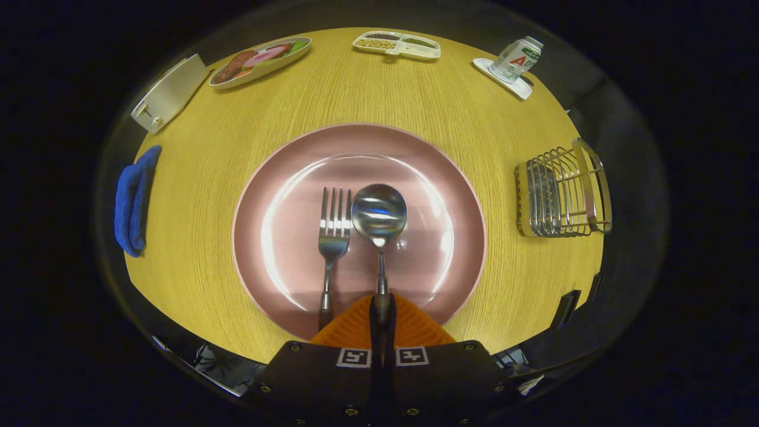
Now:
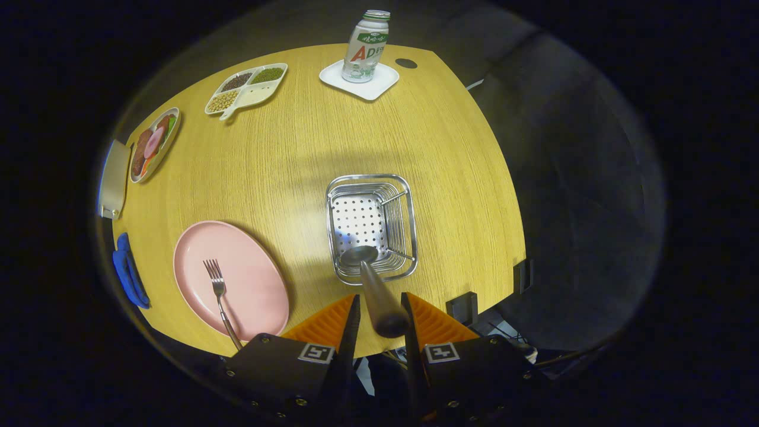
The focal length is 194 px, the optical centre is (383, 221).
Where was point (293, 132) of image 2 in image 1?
[469, 94]
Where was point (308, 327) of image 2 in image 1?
on the gripper
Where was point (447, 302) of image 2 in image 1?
[562, 296]
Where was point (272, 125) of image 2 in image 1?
[445, 80]
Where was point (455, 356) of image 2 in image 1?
on the gripper
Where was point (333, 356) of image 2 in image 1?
on the gripper
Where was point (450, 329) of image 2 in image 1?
on the gripper
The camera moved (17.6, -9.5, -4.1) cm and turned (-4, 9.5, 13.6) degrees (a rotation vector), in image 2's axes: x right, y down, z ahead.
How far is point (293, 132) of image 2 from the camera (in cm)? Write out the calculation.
Same point in image 1: (469, 94)
Lens distortion: too large to triangulate
Depth: about 24.7 cm
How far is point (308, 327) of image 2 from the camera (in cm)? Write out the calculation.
Same point in image 1: it moves with the camera, so can't triangulate
Depth: about 8.8 cm
